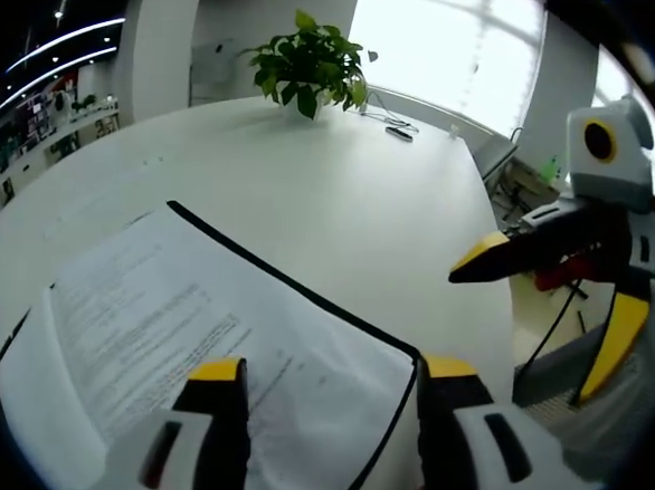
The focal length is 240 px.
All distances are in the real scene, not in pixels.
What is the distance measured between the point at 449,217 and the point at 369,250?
0.615 feet

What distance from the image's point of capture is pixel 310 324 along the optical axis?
0.154 meters

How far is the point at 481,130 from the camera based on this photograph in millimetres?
1609

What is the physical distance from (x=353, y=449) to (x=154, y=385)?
125 millimetres

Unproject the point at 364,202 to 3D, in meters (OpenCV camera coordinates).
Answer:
(0.051, -0.058, 0.313)

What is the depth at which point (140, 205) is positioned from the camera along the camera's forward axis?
23.4 cm

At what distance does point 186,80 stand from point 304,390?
3097 millimetres

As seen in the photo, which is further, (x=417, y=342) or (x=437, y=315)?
(x=437, y=315)

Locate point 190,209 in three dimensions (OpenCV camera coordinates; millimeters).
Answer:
(-161, -43, 242)

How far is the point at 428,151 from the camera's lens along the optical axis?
2.191 ft

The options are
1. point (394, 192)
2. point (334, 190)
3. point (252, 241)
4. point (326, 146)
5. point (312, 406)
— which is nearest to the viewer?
point (312, 406)

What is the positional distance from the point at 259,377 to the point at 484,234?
36.9 centimetres

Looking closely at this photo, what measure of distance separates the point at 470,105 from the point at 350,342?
7.671 ft

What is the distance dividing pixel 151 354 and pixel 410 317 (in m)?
0.201

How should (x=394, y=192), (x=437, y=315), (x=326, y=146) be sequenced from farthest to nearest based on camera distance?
(x=326, y=146) > (x=394, y=192) > (x=437, y=315)

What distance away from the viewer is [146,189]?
0.867 feet

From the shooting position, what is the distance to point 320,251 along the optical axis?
0.225 metres

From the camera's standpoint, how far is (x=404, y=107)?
1.837 meters

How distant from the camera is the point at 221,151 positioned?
38.9 centimetres

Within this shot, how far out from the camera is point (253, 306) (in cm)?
15.9

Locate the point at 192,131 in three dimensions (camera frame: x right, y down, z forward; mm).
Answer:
(-352, -301, 492)

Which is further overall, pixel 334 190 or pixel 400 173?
pixel 400 173

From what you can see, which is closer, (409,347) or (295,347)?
(295,347)
